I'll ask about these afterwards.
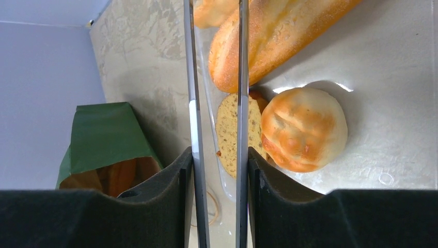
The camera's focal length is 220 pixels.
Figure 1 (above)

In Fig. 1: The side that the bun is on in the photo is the right.
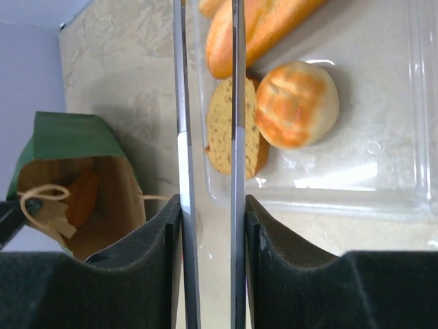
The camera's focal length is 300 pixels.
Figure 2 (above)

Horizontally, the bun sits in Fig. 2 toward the right.
